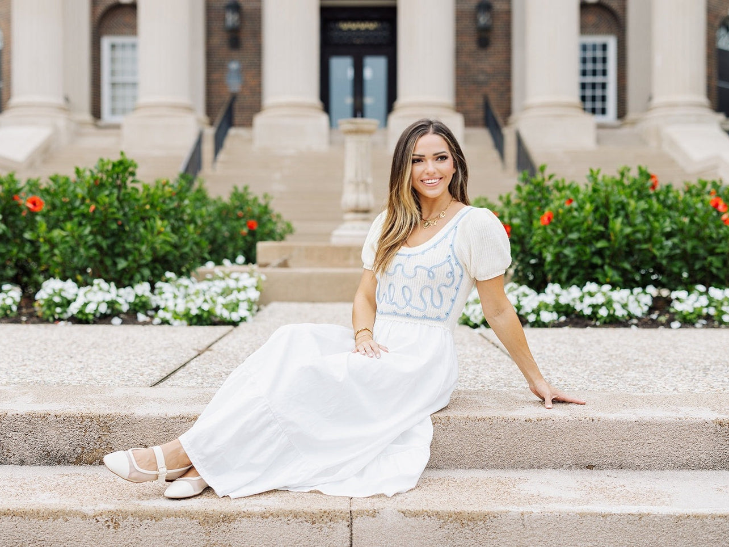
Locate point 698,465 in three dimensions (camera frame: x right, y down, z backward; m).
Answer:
(1.32, 0.76, -2.99)

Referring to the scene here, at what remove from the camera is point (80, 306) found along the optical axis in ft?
19.6

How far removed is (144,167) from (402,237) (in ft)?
41.1

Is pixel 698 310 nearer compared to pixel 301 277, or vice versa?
pixel 698 310

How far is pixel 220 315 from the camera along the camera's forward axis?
20.1 feet

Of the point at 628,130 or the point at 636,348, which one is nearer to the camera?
the point at 636,348

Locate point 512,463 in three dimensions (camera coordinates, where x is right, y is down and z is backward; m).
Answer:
(0.59, 0.76, -3.00)

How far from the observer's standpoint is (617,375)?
4.02 meters

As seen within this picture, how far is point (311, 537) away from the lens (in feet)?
8.06

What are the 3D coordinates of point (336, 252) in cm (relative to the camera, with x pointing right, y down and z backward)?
(-33, -24, -870)

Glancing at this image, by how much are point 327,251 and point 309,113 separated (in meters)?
7.85

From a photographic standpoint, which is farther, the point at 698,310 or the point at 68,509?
the point at 698,310

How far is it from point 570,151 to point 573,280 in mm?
9585

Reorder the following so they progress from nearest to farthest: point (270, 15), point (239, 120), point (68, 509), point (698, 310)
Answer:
point (68, 509) → point (698, 310) → point (270, 15) → point (239, 120)

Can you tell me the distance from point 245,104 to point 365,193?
448 inches

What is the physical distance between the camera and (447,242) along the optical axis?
9.80ft

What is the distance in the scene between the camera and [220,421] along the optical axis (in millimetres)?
2584

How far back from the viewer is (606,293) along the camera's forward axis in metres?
6.16

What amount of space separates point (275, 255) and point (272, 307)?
5.29 ft

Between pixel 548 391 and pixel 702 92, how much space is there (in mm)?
15624

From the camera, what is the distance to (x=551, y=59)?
52.2 ft

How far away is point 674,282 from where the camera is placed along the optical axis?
21.5ft

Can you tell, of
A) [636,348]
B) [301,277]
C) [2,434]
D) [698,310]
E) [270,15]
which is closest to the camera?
[2,434]
